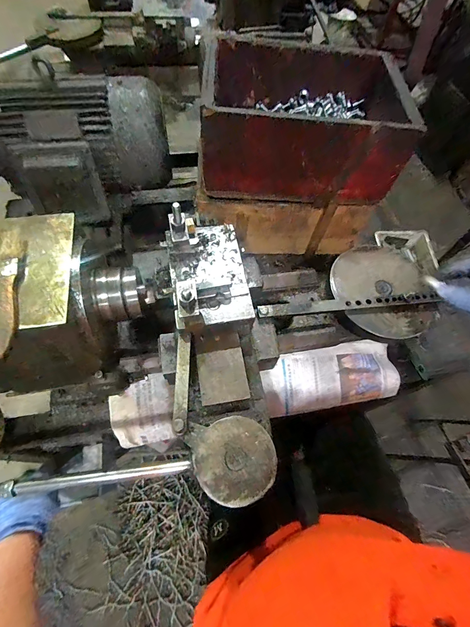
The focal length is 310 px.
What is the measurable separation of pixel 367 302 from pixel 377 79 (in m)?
0.431

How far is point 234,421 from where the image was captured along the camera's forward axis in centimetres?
40.3

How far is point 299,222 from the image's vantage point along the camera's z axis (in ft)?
2.112

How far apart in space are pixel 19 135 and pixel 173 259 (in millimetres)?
320

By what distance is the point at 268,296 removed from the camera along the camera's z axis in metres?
0.592

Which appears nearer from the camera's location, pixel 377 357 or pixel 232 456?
pixel 232 456

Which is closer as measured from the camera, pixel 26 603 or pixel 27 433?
pixel 26 603

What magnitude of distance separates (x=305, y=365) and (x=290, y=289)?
0.147 m

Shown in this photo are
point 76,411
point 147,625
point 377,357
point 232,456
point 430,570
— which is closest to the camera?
point 430,570

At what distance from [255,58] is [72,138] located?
36.4 centimetres

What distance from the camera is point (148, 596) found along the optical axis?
991 mm

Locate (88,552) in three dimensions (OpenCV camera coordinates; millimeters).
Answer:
(-484, 790, 1028)

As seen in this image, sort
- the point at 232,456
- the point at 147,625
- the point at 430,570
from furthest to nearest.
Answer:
the point at 147,625 → the point at 232,456 → the point at 430,570

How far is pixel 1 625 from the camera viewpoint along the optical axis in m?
0.329

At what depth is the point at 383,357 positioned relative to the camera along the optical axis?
626 mm

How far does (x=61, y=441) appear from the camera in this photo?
0.568 metres

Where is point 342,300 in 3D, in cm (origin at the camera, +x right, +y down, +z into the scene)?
(17.9, -2.1, 51.8)

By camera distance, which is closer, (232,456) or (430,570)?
(430,570)

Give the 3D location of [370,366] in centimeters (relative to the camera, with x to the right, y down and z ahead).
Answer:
(26.1, 10.2, 59.7)

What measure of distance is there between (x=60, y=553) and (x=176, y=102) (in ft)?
4.949

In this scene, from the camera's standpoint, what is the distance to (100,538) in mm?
1052

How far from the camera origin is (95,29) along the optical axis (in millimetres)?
977
